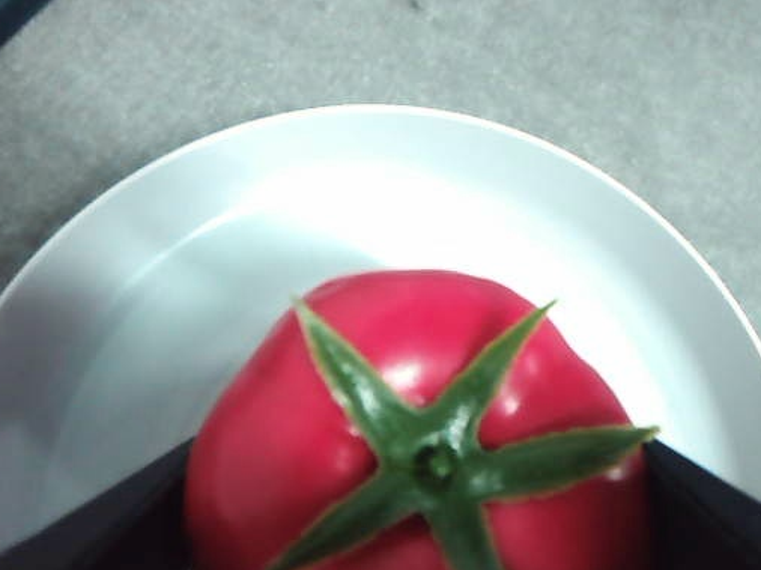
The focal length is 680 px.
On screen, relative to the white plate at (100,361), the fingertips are lower.
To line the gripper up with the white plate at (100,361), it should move 73 millimeters left and 2 millimeters up.
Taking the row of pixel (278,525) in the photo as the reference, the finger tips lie above it.
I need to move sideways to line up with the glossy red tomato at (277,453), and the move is 20 millimeters left.
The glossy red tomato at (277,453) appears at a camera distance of 89 millimeters.
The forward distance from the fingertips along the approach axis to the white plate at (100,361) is 33 millimeters.
